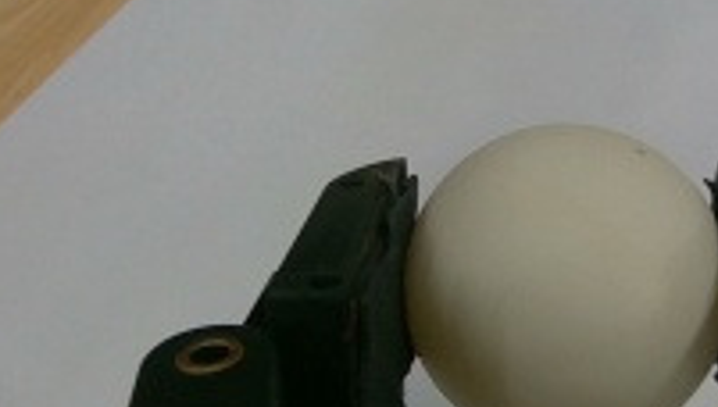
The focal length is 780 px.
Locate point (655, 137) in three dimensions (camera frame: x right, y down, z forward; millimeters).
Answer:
(114, -25, 284)

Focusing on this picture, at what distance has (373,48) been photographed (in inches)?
13.24

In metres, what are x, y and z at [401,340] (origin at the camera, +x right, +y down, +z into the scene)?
(0.005, 0.016, 0.093)

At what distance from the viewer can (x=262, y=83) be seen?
340mm

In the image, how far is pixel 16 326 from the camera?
308 millimetres

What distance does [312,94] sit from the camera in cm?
33.1

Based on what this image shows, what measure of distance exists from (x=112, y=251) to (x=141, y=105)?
0.069 meters

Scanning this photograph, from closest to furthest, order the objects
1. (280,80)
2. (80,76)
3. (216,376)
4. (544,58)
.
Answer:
(216,376), (544,58), (280,80), (80,76)

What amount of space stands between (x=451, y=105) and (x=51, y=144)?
6.62 inches

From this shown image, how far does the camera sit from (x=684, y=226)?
86 millimetres

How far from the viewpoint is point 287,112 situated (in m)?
0.329

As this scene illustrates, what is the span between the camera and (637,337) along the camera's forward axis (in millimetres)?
81

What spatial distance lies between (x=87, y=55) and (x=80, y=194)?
0.074 metres

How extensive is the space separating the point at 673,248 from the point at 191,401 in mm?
53

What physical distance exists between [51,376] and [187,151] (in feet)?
0.321

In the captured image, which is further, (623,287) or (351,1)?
(351,1)

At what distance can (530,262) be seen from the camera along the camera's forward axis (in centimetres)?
8.4

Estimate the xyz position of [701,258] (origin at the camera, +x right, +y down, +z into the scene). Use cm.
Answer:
(4.0, 0.6, 8.5)

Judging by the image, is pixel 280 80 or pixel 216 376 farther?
pixel 280 80

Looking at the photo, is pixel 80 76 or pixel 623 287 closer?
pixel 623 287

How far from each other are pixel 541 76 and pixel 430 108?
47 mm

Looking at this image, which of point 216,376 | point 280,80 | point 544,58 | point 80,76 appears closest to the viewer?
point 216,376

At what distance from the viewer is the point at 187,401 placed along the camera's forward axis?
0.228 feet
